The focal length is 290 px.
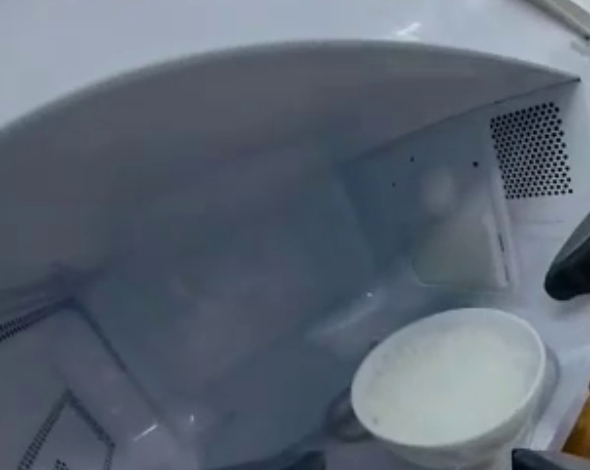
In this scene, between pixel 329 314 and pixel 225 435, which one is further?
pixel 329 314

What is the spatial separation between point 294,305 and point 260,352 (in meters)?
0.063

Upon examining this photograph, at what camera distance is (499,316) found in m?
0.099

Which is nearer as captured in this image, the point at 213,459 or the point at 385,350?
the point at 385,350

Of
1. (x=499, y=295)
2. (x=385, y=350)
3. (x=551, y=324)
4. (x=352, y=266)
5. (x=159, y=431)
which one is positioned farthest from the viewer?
(x=352, y=266)

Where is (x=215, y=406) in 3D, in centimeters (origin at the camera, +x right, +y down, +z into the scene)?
(-8.9, 16.1, 27.5)

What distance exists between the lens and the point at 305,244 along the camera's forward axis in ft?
1.112

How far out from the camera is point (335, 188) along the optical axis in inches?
13.49

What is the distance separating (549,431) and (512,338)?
0.253ft

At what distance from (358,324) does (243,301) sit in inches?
4.93

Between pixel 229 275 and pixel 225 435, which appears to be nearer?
pixel 225 435

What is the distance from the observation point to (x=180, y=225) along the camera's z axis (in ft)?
0.934

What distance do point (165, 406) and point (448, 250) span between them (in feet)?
0.973

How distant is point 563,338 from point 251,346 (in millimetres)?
300

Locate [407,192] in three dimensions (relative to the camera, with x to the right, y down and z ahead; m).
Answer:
(0.096, -0.042, 0.256)

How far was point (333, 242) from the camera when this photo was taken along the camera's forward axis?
13.72 inches

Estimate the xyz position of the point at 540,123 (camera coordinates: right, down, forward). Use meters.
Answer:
(0.133, -0.077, 0.135)

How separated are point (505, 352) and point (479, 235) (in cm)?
13.6

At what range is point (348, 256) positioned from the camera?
0.355 meters

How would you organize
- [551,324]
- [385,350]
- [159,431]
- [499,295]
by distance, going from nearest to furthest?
1. [385,350]
2. [551,324]
3. [499,295]
4. [159,431]

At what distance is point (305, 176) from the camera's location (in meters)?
0.325

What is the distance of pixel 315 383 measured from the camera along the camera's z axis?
0.244m

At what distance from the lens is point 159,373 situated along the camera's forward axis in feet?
0.880
